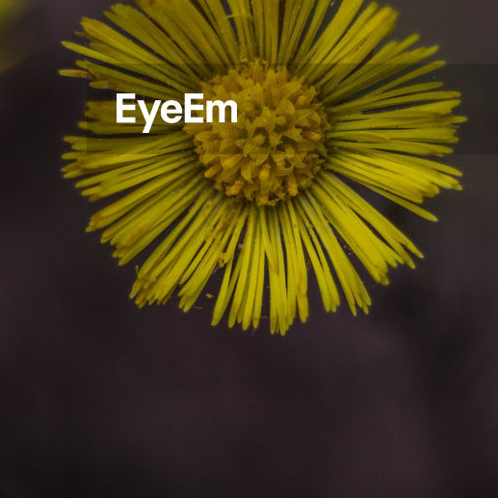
- Estimate, in the real 3D scene, the distance from the yellow flower at (273, 142) to the flower center at (262, 135). Report lengths in mm.
- about 1 millimeter
